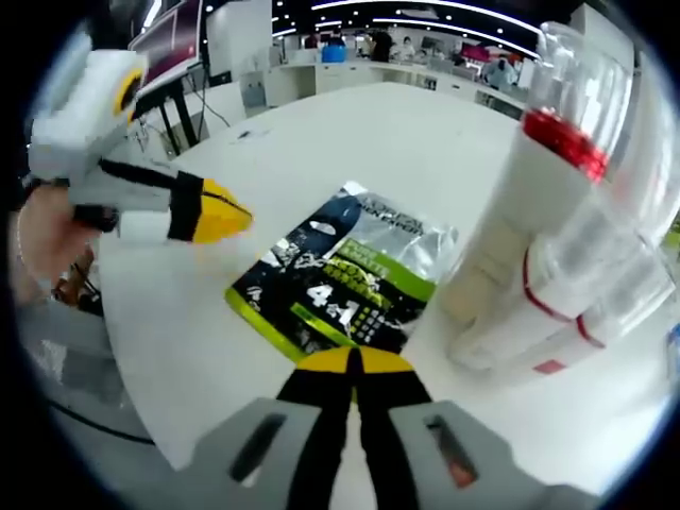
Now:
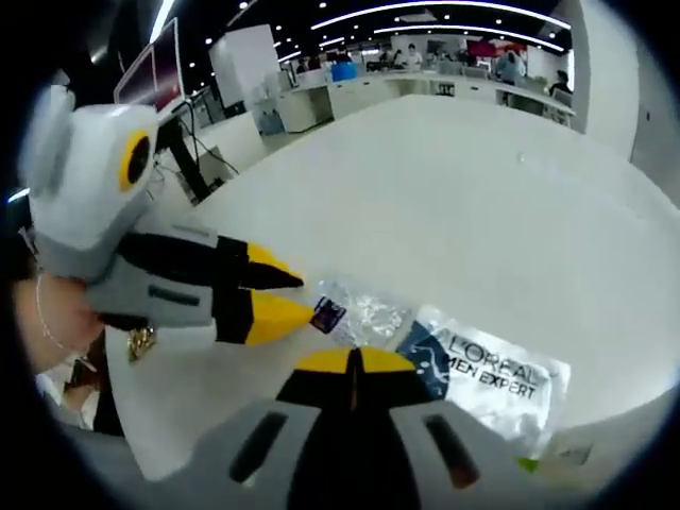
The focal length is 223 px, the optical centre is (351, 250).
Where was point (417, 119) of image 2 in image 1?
[383, 100]
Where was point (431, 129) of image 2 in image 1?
[392, 107]
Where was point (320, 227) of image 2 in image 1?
[293, 152]
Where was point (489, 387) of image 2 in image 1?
[390, 228]
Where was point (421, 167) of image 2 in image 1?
[372, 128]
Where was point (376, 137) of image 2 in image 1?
[345, 108]
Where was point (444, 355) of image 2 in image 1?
[360, 207]
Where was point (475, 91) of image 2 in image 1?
[456, 89]
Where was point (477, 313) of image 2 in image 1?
[386, 194]
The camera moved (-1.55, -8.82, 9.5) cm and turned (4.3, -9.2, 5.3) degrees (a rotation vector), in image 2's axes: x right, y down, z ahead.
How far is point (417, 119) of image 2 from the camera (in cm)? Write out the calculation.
Match in image 1: (383, 100)
Lens distortion: too large to triangulate
Depth ≈ 43.1 cm
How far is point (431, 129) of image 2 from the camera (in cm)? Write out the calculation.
Match in image 1: (392, 107)
Lens distortion: too large to triangulate
Depth ≈ 37.2 cm
